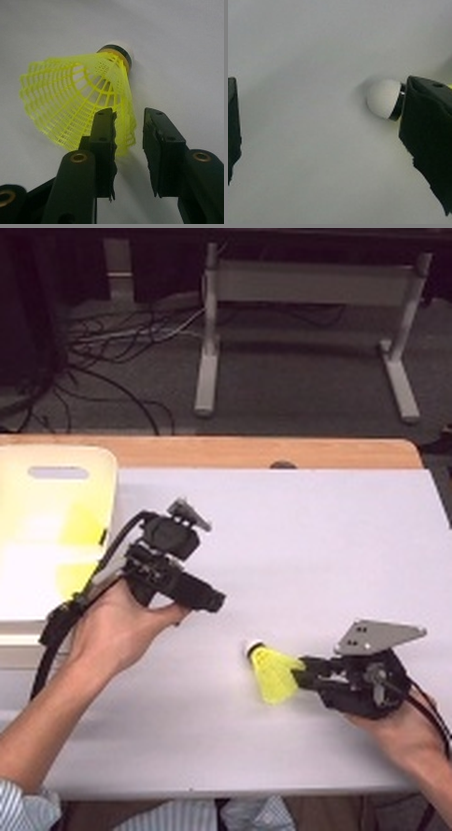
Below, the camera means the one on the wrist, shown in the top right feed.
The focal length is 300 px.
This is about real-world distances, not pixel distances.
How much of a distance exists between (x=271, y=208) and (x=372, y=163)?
7.7cm

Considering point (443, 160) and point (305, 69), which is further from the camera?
point (305, 69)

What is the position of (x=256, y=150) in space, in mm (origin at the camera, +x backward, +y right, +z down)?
(-193, -56, 26)

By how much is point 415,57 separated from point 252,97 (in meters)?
0.129

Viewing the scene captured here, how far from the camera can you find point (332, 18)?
8.75 inches

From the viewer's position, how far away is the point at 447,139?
0.287 feet

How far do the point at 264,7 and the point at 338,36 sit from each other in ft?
0.189

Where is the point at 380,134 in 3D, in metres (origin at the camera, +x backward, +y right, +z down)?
(-0.222, 0.028, 0.016)

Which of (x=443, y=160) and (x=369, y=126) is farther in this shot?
(x=369, y=126)

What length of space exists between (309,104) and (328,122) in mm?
18

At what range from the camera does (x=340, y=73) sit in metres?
0.218

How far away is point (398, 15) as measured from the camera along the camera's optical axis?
240 millimetres

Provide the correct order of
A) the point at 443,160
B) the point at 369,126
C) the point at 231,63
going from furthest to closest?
the point at 369,126, the point at 231,63, the point at 443,160

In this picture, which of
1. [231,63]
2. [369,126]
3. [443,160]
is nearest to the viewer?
[443,160]

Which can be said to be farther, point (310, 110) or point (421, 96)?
point (310, 110)

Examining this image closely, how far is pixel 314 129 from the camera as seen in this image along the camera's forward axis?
8.15 inches

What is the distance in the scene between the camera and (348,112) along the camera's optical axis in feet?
0.710

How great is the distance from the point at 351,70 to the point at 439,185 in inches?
5.59

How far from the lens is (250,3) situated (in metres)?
0.204

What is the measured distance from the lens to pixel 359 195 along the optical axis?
0.691 feet

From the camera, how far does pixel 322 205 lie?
0.662ft

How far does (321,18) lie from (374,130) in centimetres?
9.1

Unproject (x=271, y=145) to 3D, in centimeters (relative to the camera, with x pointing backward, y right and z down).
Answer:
(-19.6, -4.7, 2.3)
